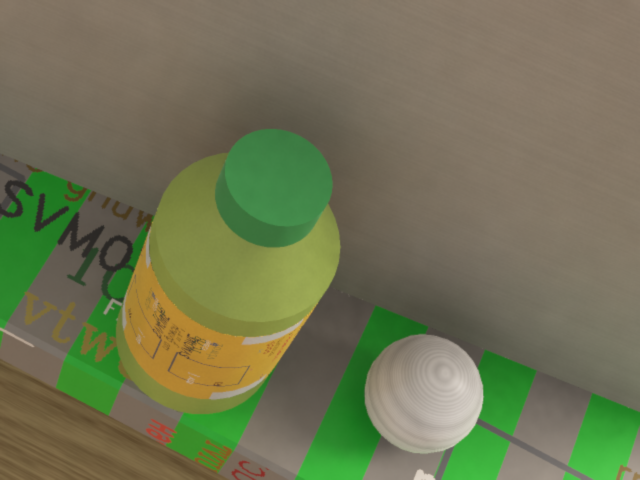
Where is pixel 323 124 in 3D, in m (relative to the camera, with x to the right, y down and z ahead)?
(0.001, -0.035, 0.401)

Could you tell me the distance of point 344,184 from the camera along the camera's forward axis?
425 millimetres

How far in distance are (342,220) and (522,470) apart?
0.367ft

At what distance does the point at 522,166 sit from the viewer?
391 mm

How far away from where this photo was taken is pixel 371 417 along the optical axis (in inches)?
17.58

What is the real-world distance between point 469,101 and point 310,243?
59 mm

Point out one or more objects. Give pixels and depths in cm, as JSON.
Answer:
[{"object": "ball", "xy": [423, 394], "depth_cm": 43.1}]

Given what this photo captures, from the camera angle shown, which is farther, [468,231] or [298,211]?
[468,231]

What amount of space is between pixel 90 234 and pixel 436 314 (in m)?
0.125

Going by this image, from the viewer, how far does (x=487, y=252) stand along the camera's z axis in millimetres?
434

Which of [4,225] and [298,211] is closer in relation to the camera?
[298,211]

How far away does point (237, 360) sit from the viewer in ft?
1.329

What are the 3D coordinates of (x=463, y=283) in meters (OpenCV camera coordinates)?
(0.049, 0.015, 0.455)

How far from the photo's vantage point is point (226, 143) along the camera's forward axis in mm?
424

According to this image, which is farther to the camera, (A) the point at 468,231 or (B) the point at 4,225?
(B) the point at 4,225

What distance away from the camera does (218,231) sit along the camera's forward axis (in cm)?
36.8

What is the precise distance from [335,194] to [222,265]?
0.072 meters

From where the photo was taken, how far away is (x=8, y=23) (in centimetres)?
40.4
